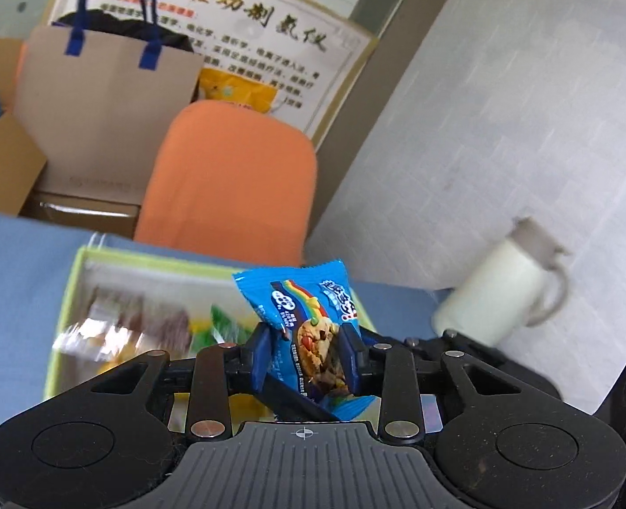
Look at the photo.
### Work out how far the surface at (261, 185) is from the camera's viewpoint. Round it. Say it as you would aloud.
twenty-seven inches

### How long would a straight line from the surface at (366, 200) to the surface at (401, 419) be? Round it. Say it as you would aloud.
thirty-nine inches

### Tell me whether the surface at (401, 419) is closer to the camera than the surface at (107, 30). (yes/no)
yes

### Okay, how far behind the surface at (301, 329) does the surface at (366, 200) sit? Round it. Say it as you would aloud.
thirty-four inches

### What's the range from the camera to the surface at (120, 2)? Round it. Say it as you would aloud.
twenty-two inches

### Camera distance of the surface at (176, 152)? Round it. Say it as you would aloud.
twenty-three inches

